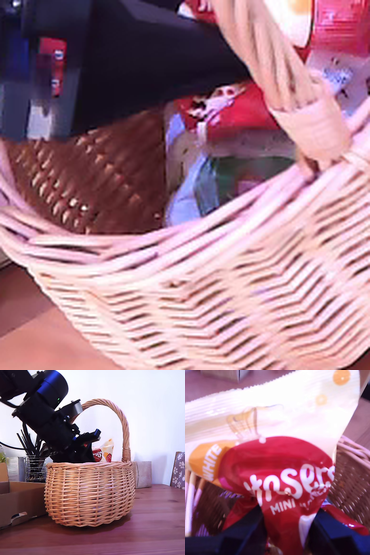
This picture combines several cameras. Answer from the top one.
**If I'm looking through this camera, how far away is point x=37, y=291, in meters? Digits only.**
0.467

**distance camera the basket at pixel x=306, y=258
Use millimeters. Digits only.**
273

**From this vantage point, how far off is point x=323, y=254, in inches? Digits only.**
10.8

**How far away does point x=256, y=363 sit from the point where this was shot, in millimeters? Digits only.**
309

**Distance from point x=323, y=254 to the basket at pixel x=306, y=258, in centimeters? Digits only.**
0.6

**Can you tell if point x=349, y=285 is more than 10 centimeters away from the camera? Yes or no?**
yes

